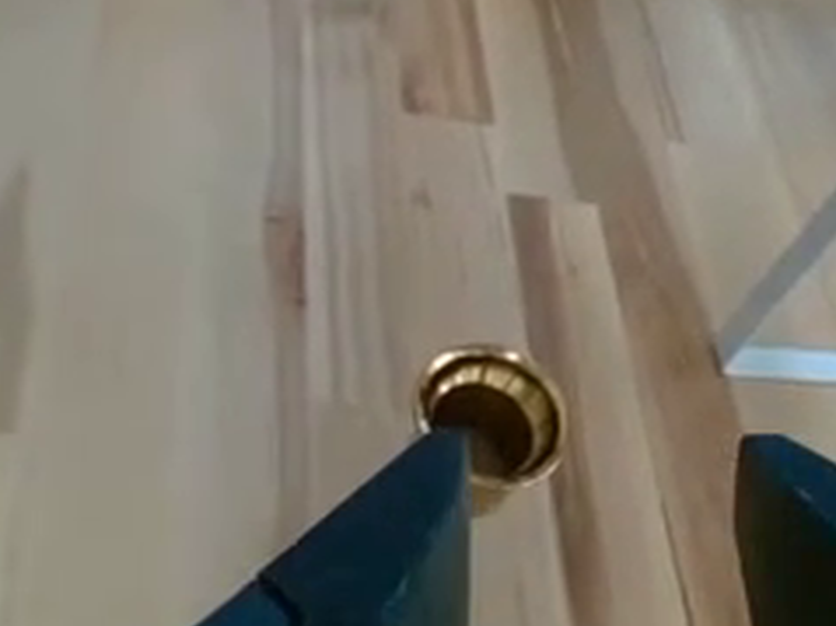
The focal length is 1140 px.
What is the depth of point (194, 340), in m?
0.403
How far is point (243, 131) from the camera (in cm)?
47.0
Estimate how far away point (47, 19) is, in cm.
47.2
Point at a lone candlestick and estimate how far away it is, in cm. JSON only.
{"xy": [494, 410], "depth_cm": 23.8}
